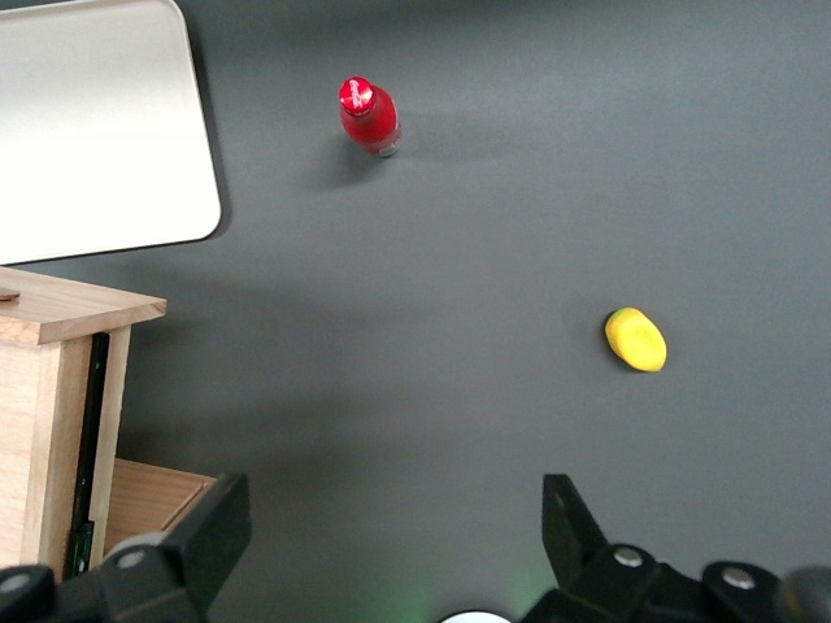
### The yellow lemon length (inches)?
3.3 inches

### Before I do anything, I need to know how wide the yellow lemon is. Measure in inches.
2.1 inches

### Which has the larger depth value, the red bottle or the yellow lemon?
The yellow lemon

